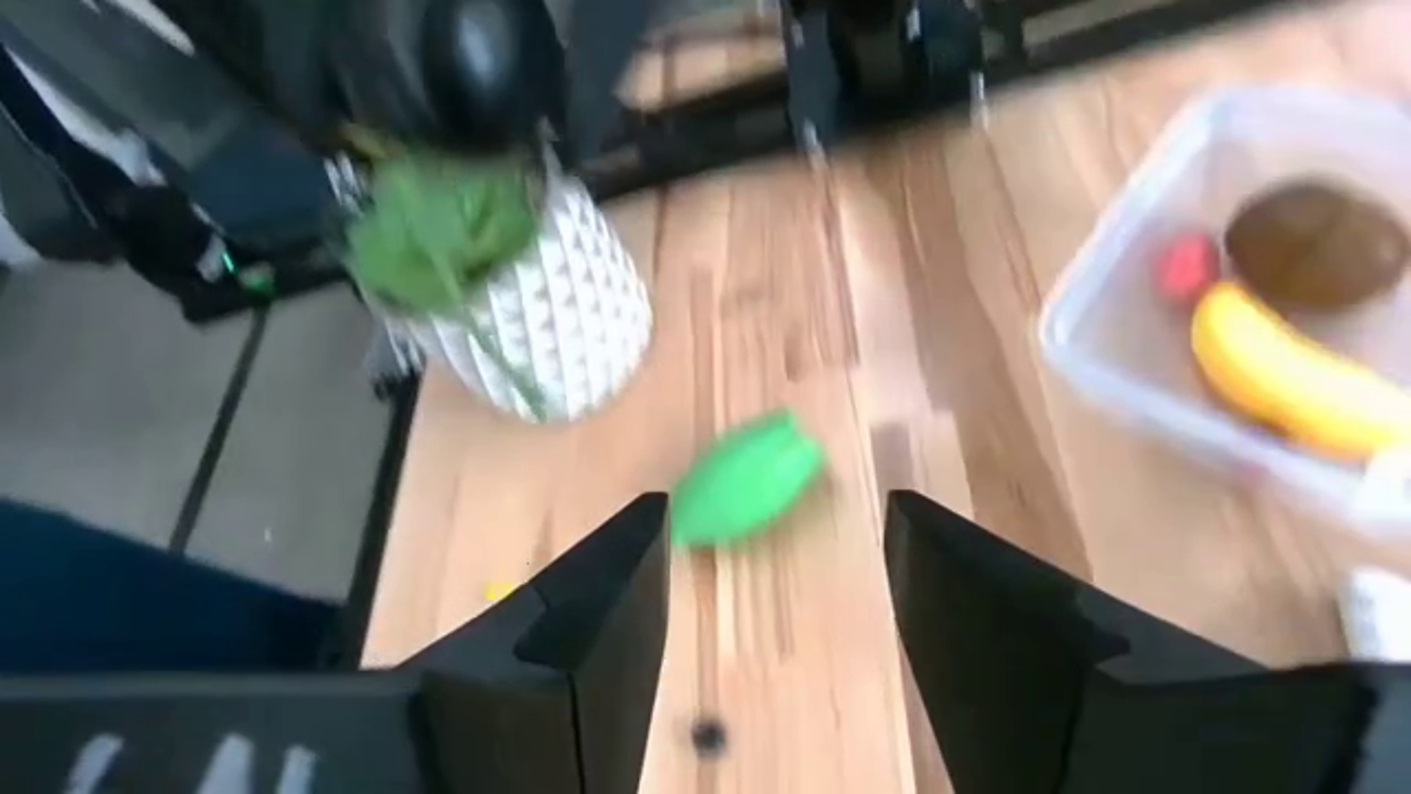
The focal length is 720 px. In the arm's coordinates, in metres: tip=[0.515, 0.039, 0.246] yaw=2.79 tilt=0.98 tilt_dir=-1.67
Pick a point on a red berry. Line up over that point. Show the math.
Red berry: pixel (1185, 267)
Going straight down, the gripper lands at: (948, 737)
Offset right in the image: about 0.146 m
Offset up in the image: about 0.196 m
Image right, in the arm's axes = (cos(yaw), sin(yaw)) = (cos(2.79), sin(2.79)) = (-0.939, 0.344)
Image up, in the arm's axes = (-sin(yaw), cos(yaw)) = (-0.344, -0.939)
Move = offset right * image right + offset up * image up = 0.146 * (-0.939, 0.344) + 0.196 * (-0.344, -0.939) = (-0.205, -0.134) m
Target = tip + move = (0.515, 0.039) + (-0.205, -0.134) = (0.310, -0.095) m
Length of the move = sqrt((-0.205)^2 + (-0.134)^2) = 0.245 m
Lined up before moving (within 0.02 m)? 0.245 >= 0.02, so no
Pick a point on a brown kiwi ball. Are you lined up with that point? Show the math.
Brown kiwi ball: pixel (1319, 239)
Going straight down, the gripper lands at: (948, 737)
Offset right in the image: about 0.188 m
Offset up in the image: about 0.176 m
Image right, in the arm's axes = (cos(yaw), sin(yaw)) = (cos(2.79), sin(2.79)) = (-0.939, 0.344)
Image up, in the arm's axes = (-sin(yaw), cos(yaw)) = (-0.344, -0.939)
Move = offset right * image right + offset up * image up = 0.188 * (-0.939, 0.344) + 0.176 * (-0.344, -0.939) = (-0.237, -0.101) m
Target = tip + move = (0.515, 0.039) + (-0.237, -0.101) = (0.278, -0.062) m
Length of the move = sqrt((-0.237)^2 + (-0.101)^2) = 0.258 m
Lined up (within 0.02 m)? 0.258 >= 0.02, so no
